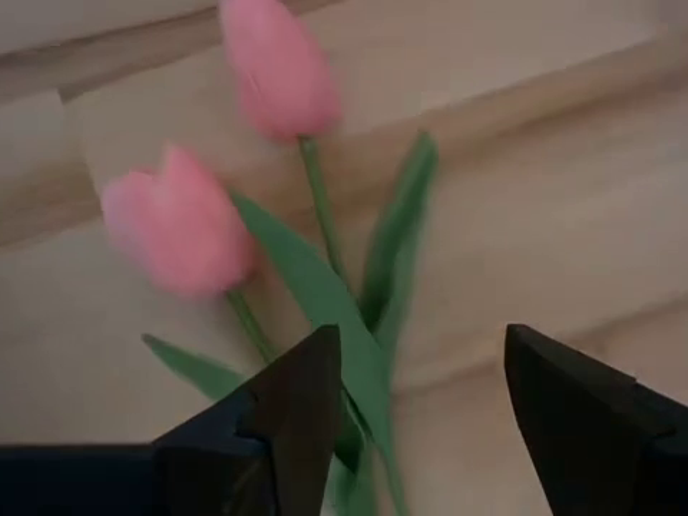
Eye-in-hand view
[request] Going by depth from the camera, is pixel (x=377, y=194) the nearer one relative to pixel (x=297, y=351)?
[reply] no
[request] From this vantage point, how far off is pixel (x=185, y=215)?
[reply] 0.144 meters
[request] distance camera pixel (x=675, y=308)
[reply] 0.161 meters
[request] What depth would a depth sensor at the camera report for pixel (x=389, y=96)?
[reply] 0.161 meters
